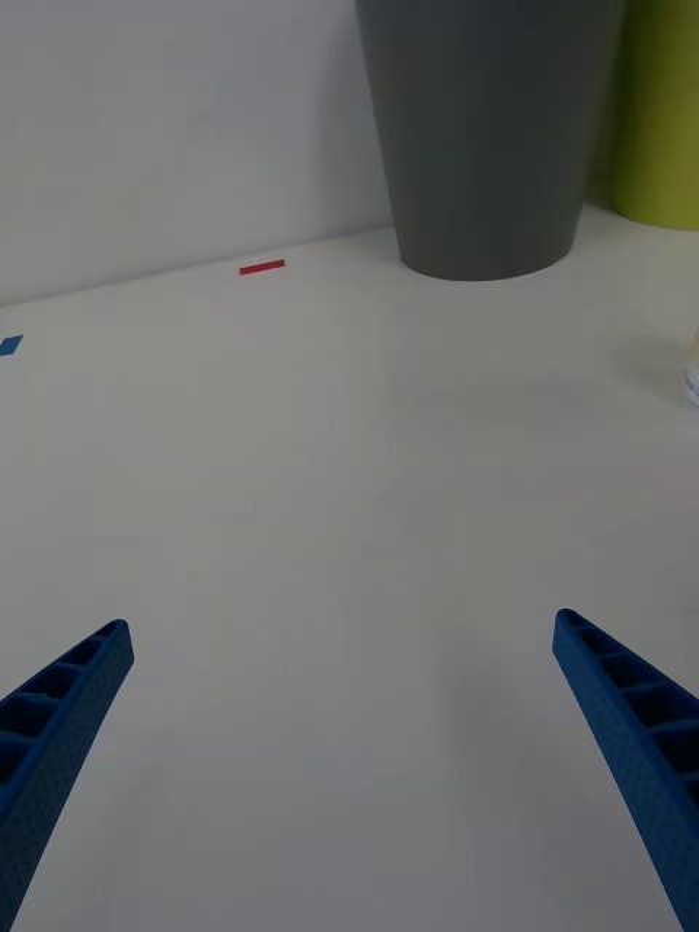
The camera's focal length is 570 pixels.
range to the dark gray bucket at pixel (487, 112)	15.3 inches
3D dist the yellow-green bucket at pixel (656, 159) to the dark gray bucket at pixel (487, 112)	7.3 inches
